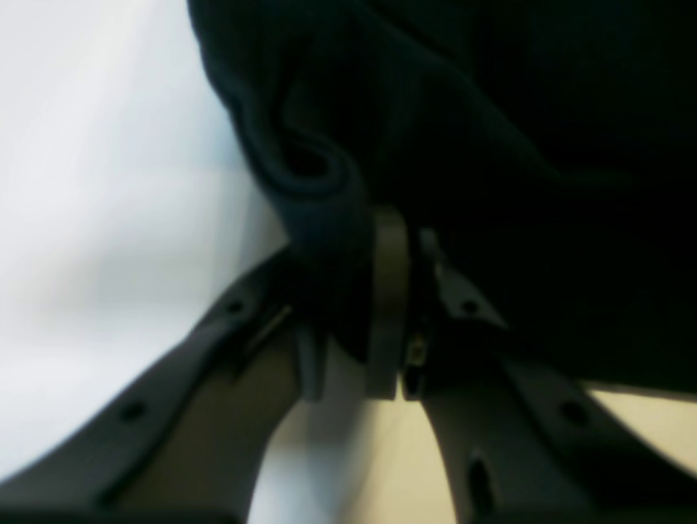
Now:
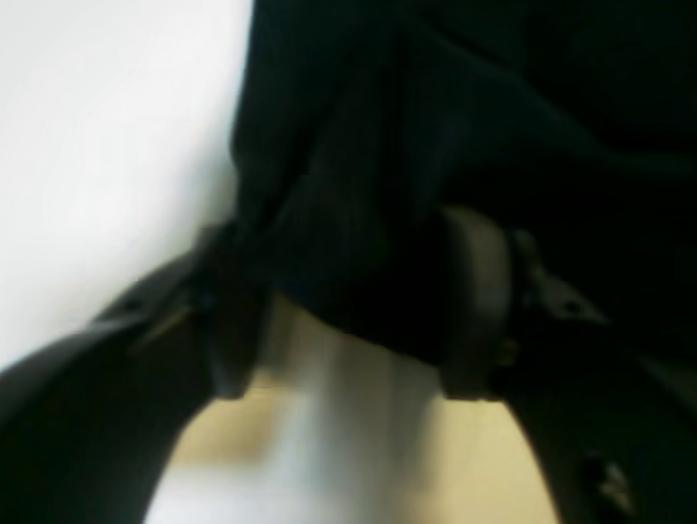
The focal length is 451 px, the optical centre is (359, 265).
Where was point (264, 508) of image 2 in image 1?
out of view
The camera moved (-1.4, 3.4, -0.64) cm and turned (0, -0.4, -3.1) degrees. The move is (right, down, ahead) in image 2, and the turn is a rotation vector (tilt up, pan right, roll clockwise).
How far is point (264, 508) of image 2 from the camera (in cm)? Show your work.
In image 1: out of view, so can't triangulate
Depth by eye ≈ 10.5 cm
